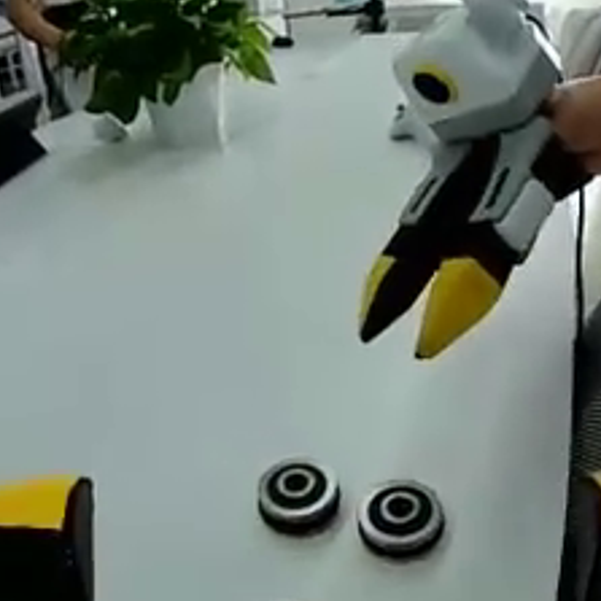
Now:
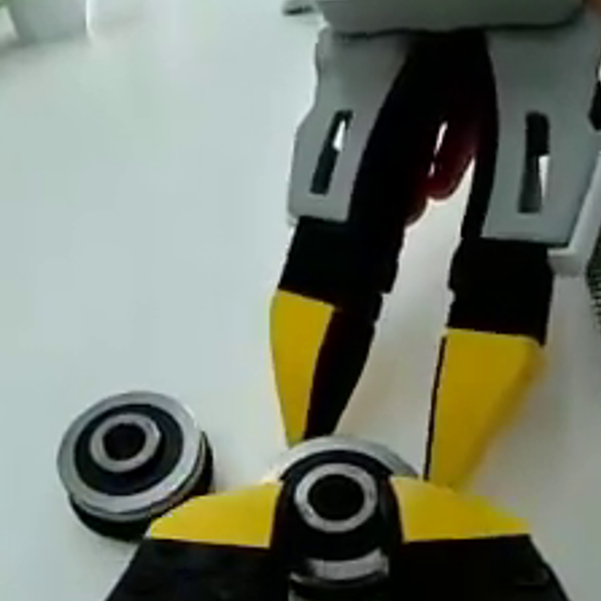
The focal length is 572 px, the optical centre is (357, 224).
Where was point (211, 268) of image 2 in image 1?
[340, 380]
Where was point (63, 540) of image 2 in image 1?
[252, 533]
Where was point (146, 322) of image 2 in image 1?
[300, 413]
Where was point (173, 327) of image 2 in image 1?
[317, 418]
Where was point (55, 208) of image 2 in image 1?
[226, 324]
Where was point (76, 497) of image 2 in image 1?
[268, 509]
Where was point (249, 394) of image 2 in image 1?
[361, 460]
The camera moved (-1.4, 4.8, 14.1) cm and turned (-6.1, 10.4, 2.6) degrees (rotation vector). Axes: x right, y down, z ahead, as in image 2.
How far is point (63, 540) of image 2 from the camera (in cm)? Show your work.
Same point in image 1: (252, 533)
Lens distortion: too large to triangulate
Estimated depth ~ 12.7 cm
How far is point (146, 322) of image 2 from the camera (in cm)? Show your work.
Same point in image 1: (300, 413)
Lens distortion: too large to triangulate
Estimated depth ~ 20.7 cm
